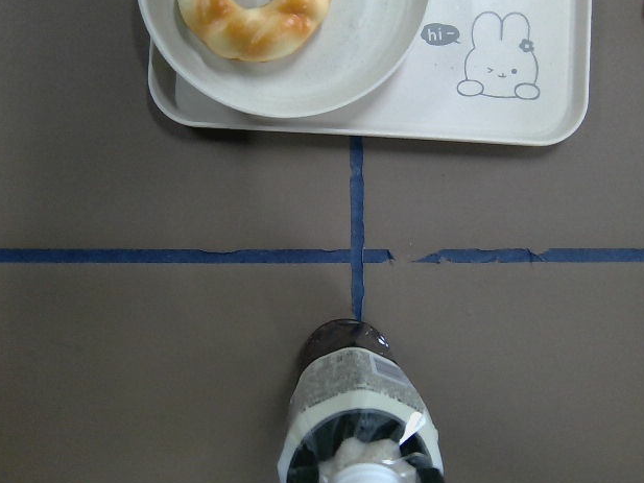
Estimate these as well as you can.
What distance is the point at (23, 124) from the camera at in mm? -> about 347 millimetres
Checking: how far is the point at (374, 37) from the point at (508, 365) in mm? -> about 255 millimetres
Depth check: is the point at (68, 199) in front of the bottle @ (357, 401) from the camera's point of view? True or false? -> false
